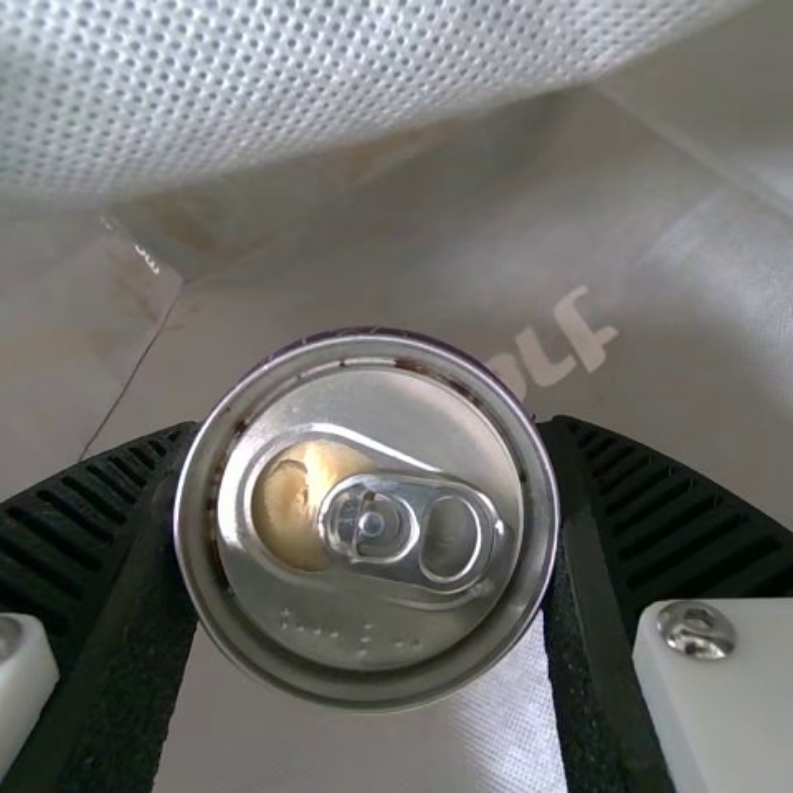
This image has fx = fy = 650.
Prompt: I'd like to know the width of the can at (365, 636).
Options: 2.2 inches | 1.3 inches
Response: 2.2 inches

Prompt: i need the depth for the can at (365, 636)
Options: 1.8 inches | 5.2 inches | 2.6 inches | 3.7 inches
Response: 3.7 inches

